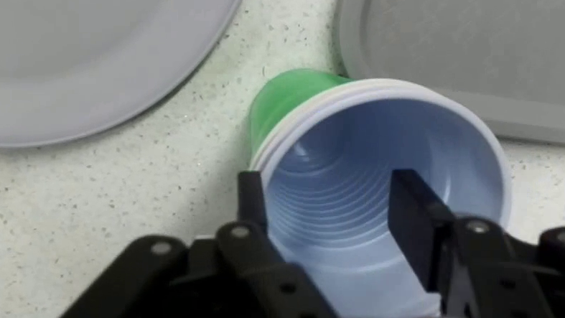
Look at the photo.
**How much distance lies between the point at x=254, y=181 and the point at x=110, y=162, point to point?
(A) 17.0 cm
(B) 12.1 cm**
(A)

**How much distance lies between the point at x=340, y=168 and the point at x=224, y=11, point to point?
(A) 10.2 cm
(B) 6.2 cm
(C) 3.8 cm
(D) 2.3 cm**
(A)

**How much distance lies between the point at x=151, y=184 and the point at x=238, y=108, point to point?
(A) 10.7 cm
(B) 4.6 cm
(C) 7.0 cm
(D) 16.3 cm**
(C)

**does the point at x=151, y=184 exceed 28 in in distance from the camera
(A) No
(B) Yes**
(A)

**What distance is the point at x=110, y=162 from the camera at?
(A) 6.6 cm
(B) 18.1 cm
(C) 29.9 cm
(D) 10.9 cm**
(C)

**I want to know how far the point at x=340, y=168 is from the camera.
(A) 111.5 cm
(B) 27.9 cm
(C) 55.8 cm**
(B)

